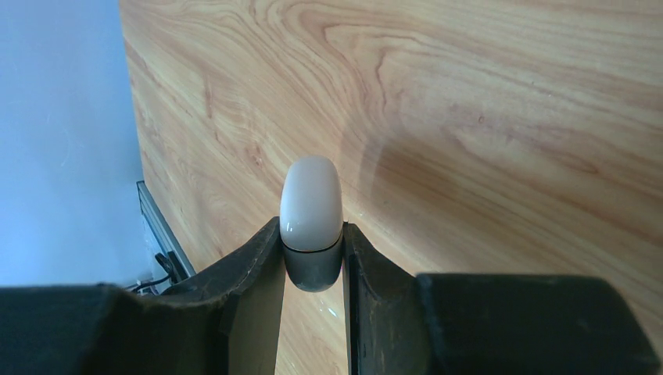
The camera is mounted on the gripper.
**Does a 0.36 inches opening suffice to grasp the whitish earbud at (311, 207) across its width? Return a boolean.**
False

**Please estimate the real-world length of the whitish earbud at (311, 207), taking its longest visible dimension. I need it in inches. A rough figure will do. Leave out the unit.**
2

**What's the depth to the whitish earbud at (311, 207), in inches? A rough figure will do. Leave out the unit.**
5

